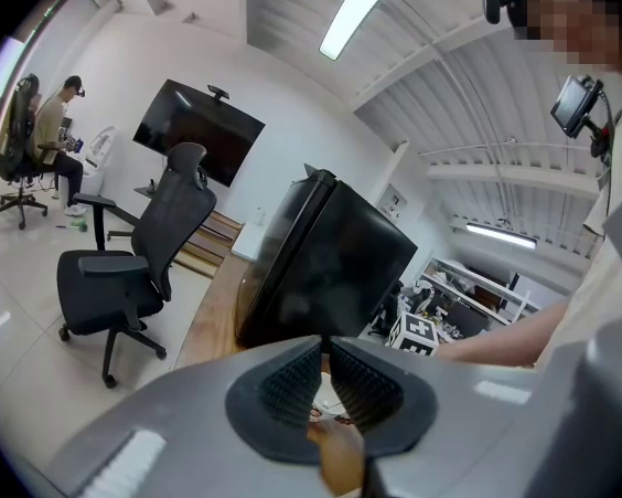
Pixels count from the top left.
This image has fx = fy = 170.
Prompt: Depth to the wooden table at <206, 326>, please.
Response: 15.2 inches

Prompt: What is the distance between the camera and the surface at <231, 294>?
Response: 22.5 inches

Prompt: Determine whether the surface at <255, 294> is positioned at a distance of less than 9 inches from the camera.
Response: Nope

Prompt: Camera distance of the surface at <403, 137>?
Response: 79.2 inches

Prompt: Could you estimate how far the surface at <377, 405> is from the camera?
Response: 2.3 inches

Prompt: Guess how far the surface at <236, 360> is from the lens.
Response: 2.8 inches

Prompt: Find the distance between the surface at <255, 232> and the wooden table at <206, 326>.
Response: 47.3 inches

